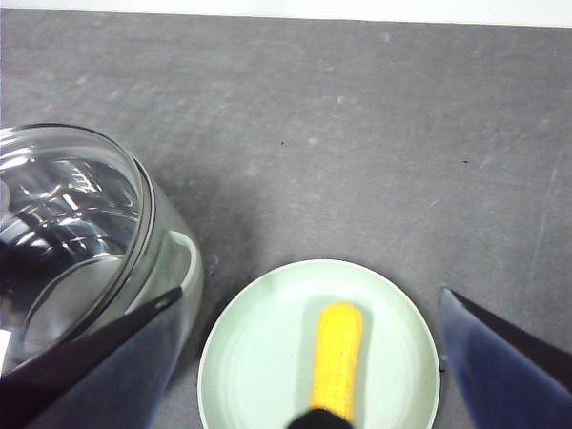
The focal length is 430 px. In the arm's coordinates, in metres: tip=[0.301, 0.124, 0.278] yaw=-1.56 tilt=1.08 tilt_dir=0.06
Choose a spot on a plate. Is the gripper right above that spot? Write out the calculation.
Plate: at (257, 370)
Going straight down, the gripper lands: below the image
Offset right in the image ≈ -0.067 m
Offset up in the image ≈ 0.077 m
Image right, in the arm's axes = (cos(yaw), sin(yaw)) = (cos(-1.56), sin(-1.56)) = (0.011, -1.000)
Image up, in the arm's axes = (-sin(yaw), cos(yaw)) = (1.000, 0.011)
Move = offset right × image right + offset up × image up = -0.067 × (0.011, -1.000) + 0.077 × (1.000, 0.011) = (0.076, 0.068) m
Goal = tip + move = (0.301, 0.124) + (0.076, 0.068) = (0.377, 0.192) m
Length of the move = √(0.076² + 0.068²) = 0.102 m
Lined up (within 0.02 m)? 0.102 ≥ 0.02, so no
